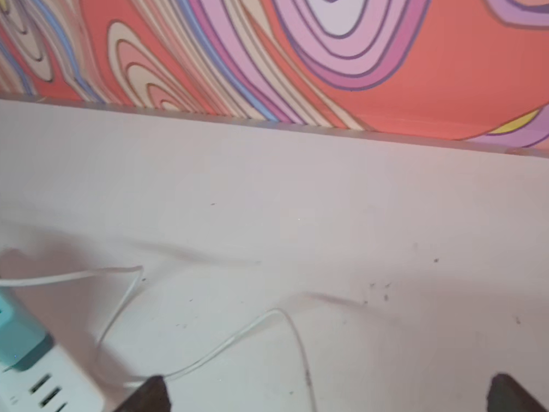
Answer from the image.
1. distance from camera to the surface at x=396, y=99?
412 mm
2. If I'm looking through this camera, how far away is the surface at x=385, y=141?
413 mm
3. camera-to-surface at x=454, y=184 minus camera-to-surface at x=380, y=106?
-80 mm
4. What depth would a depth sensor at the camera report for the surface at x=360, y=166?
392 mm
